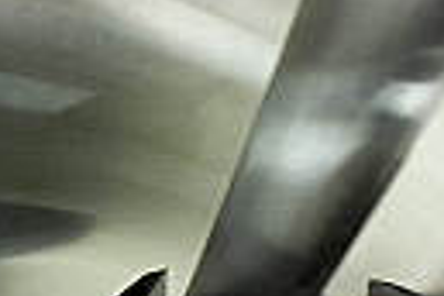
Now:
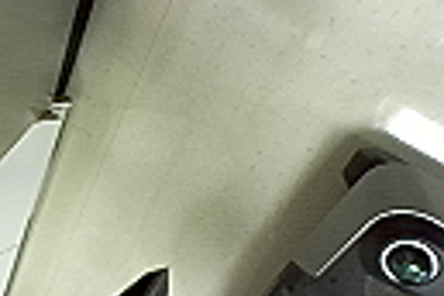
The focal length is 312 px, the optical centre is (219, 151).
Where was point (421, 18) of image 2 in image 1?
out of view
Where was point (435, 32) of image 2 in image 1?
out of view
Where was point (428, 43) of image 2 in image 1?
out of view
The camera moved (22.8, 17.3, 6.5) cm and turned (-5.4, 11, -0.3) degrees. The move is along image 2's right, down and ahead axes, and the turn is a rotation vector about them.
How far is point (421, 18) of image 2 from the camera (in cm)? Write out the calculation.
In image 1: out of view, so can't triangulate
Depth ≈ 54.3 cm
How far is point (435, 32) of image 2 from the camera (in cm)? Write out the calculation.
In image 1: out of view, so can't triangulate
Depth ≈ 54.0 cm
